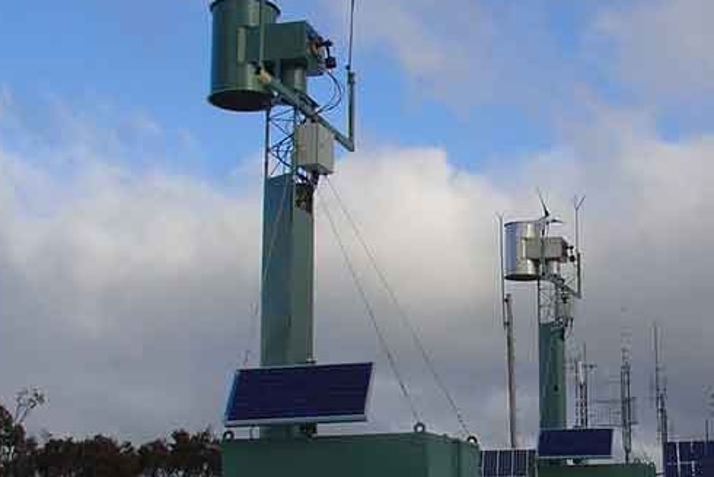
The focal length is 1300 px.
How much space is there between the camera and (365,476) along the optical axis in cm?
1111

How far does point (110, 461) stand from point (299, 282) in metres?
39.6

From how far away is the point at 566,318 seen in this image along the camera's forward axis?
91.2 feet

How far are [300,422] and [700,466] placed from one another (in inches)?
1918

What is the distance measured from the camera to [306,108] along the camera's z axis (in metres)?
13.7

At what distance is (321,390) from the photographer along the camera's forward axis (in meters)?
11.3

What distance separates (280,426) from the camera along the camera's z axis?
11.7 metres

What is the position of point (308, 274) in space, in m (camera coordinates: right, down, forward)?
(-0.49, 0.36, 12.97)

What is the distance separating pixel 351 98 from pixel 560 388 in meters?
14.9

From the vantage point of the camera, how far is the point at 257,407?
1145 cm

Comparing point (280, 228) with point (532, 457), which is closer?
point (280, 228)

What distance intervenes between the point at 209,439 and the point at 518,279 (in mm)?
27749

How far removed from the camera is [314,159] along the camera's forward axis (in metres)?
13.1

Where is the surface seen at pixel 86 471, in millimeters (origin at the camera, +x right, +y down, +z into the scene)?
(-10410, 8984, 50363)

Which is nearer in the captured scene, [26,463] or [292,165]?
[292,165]

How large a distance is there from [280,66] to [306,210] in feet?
5.23

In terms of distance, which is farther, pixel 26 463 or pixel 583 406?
pixel 26 463

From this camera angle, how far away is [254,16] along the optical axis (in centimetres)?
1371

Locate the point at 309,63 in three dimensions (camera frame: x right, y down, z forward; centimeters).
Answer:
(-49, -181, 1357)

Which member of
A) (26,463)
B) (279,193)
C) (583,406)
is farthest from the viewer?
(26,463)

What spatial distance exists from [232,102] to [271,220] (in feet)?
5.12

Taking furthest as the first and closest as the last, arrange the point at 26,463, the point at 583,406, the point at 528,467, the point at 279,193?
1. the point at 26,463
2. the point at 583,406
3. the point at 528,467
4. the point at 279,193

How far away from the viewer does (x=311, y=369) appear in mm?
11465
